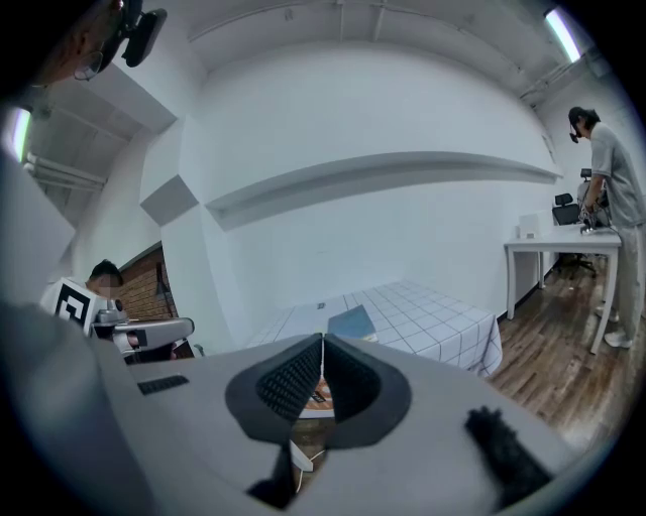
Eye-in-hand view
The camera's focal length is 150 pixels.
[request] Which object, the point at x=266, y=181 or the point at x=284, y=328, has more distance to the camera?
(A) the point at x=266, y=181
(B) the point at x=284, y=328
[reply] (A)
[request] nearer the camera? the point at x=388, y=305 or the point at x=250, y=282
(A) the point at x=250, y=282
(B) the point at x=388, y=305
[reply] (B)
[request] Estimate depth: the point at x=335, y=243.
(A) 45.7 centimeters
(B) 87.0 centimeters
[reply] (B)
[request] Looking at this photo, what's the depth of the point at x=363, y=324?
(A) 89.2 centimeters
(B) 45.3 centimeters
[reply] (B)
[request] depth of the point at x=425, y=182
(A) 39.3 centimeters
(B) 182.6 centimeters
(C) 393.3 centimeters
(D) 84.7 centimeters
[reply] (D)
